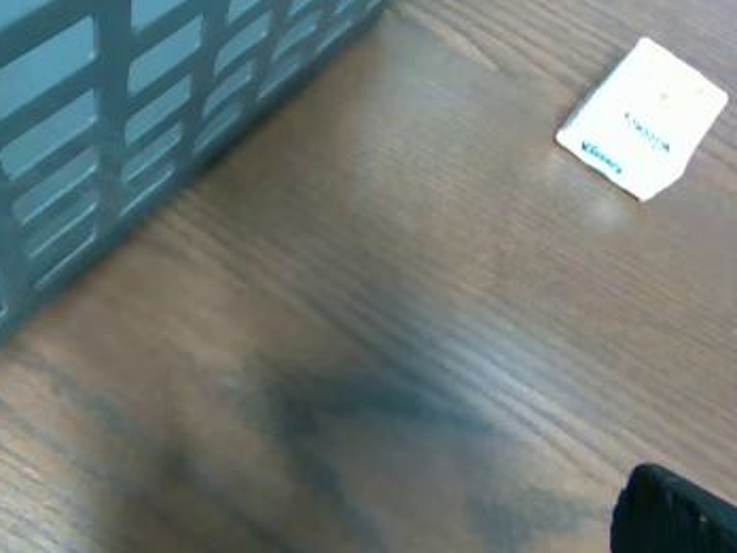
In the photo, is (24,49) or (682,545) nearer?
(682,545)

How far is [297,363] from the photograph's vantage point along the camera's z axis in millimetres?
262

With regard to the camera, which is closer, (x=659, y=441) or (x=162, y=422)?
(x=162, y=422)

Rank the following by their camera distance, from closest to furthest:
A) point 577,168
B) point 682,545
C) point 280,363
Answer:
point 682,545 → point 280,363 → point 577,168

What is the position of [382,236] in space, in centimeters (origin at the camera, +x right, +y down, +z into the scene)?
(0.5, -1.7, 29.7)

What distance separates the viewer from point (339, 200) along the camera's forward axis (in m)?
0.299

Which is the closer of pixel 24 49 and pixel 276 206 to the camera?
pixel 24 49

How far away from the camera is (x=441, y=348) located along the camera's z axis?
283mm

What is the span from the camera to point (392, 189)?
30.9cm

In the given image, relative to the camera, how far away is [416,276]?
294mm

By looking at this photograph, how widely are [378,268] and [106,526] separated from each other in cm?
14.3

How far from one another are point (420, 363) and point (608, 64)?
213 millimetres

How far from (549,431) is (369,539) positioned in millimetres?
85

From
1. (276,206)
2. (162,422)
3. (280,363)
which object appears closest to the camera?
(162,422)

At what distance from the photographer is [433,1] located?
0.369m

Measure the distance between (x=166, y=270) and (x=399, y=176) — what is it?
114mm

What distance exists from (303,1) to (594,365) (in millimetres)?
188

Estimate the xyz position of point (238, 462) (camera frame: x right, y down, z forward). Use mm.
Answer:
(-46, 66, 240)

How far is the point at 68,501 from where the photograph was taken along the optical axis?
0.218m

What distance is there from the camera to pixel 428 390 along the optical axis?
273 mm

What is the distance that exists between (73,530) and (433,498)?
0.125m

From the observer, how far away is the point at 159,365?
0.808 ft

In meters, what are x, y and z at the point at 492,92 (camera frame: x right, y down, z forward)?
(0.061, -0.092, 0.352)
